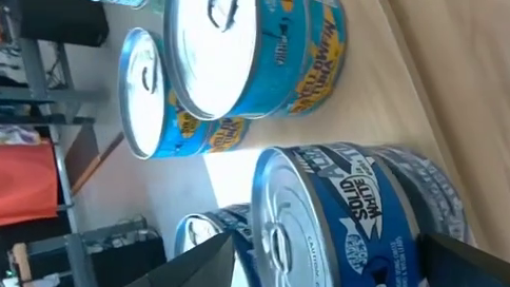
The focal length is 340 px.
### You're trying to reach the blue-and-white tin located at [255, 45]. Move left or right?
Going by the photo, left.

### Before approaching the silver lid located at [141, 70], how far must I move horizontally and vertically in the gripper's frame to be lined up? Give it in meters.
Move the gripper 0.113 m to the left and 0.054 m up.

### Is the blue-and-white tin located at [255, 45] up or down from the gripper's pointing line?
Move up.

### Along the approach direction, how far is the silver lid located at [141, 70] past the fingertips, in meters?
Around 0.134 m forward.

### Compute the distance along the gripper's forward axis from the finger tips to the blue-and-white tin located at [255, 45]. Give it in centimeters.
5.7 cm or so.

